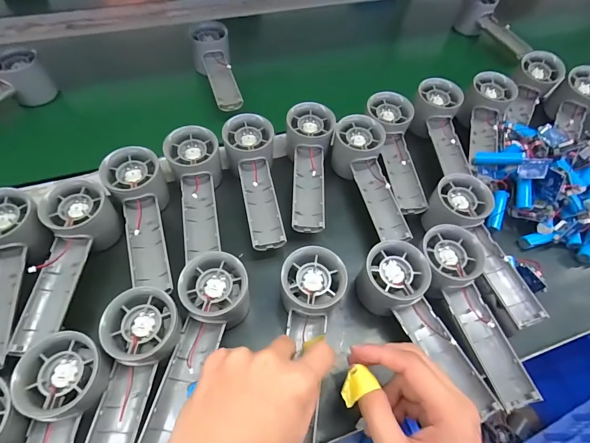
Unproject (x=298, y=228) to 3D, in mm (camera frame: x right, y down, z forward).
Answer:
(3, 7, 349)

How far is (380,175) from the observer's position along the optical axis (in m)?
0.383

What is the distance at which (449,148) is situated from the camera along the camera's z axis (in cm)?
41.3

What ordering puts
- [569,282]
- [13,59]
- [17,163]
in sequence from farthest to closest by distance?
[17,163] → [13,59] → [569,282]

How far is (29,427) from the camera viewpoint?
242mm

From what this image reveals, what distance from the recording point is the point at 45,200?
0.314m

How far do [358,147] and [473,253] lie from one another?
6.48 inches

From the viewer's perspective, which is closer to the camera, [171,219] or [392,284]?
[392,284]

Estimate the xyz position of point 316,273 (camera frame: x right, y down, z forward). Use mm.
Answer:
(20, 48, 305)

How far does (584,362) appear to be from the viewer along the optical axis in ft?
2.467

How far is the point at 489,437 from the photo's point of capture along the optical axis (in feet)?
2.562

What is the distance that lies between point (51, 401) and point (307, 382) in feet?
0.625

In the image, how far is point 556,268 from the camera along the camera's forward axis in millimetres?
377

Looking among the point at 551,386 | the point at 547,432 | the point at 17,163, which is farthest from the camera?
the point at 551,386

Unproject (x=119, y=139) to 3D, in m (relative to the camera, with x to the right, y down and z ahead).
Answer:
(-0.278, -0.130, 0.530)

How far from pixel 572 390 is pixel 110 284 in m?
0.987

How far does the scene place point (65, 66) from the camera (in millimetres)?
473

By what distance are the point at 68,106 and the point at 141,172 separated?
255 mm

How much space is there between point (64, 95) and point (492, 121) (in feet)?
1.959

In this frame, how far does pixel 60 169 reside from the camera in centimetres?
51.2

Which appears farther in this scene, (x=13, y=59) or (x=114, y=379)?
(x=13, y=59)

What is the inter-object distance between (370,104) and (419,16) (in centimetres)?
130.7
